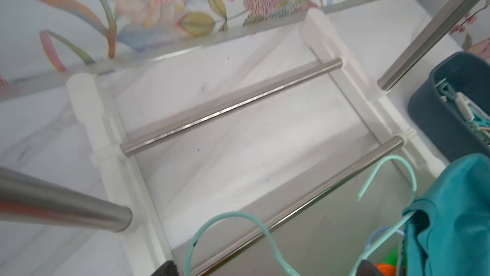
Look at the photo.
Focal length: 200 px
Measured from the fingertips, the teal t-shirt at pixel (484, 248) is 19.8 cm away.
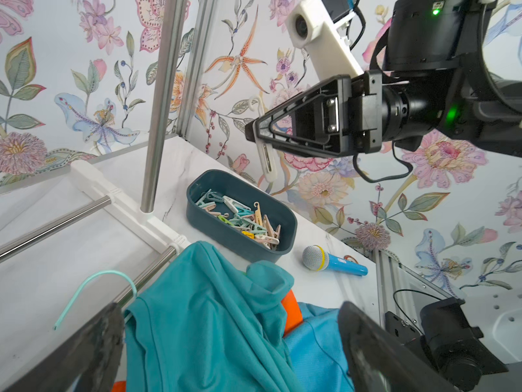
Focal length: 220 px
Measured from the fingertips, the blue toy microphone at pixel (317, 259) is 42.7 cm away.
